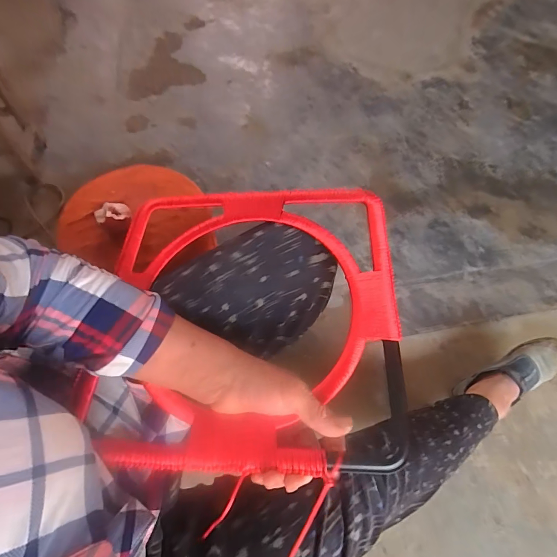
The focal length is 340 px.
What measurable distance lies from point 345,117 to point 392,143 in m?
0.22

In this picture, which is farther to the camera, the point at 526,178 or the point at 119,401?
the point at 526,178

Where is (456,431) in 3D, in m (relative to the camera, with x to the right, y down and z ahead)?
(0.299, 0.259, 0.574)

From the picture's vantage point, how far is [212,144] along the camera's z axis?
4.026 ft

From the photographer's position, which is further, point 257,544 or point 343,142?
point 343,142

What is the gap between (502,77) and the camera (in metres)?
1.40

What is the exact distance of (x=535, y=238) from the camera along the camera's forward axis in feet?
3.33

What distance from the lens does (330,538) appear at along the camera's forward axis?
0.39m

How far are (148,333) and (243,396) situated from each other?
0.11m

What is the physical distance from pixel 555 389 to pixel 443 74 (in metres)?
1.22

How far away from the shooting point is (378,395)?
2.379ft

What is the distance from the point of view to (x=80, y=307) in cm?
30.4

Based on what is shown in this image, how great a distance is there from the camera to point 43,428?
23.8 centimetres

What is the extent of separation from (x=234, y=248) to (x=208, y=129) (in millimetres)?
1013

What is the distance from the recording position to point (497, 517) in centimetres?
65.2

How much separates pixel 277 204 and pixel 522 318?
744 mm

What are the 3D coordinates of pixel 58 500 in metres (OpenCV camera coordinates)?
(-0.148, 0.149, 0.227)

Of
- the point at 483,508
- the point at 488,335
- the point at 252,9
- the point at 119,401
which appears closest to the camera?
the point at 119,401

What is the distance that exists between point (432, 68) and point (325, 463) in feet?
5.20

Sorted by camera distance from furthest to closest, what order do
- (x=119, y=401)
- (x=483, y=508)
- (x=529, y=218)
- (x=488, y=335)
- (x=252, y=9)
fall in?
1. (x=252, y=9)
2. (x=529, y=218)
3. (x=488, y=335)
4. (x=483, y=508)
5. (x=119, y=401)

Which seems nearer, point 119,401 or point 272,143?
point 119,401

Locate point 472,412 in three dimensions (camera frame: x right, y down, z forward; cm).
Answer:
(35.0, 24.3, 61.4)

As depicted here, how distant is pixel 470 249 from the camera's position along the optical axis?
1.00 meters
